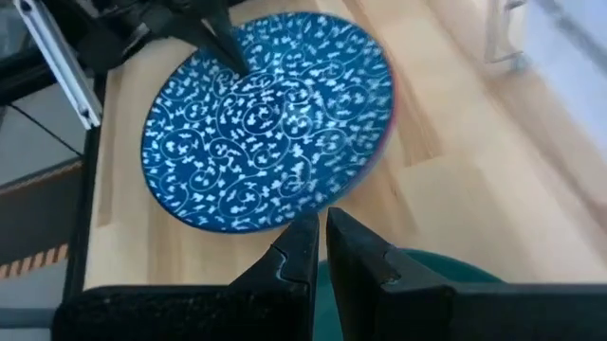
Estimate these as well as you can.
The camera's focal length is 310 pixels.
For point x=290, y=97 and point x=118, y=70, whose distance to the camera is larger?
Point x=118, y=70

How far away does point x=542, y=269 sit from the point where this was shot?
6.9in

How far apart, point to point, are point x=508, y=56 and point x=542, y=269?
6.4in

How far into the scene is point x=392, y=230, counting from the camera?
8.2in

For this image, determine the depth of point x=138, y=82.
14.3in

